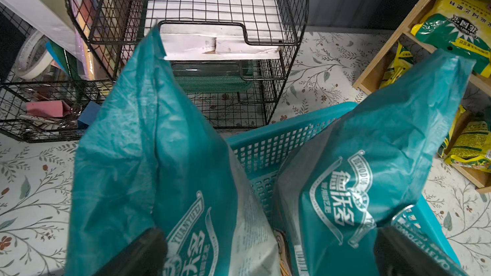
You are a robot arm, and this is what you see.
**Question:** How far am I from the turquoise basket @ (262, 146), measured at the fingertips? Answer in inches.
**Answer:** 9.4

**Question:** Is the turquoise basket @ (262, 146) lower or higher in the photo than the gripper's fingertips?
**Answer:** higher

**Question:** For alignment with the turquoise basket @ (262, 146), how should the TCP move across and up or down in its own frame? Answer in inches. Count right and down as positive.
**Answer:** (-0.3, 4.2)

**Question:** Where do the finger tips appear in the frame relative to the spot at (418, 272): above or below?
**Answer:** above

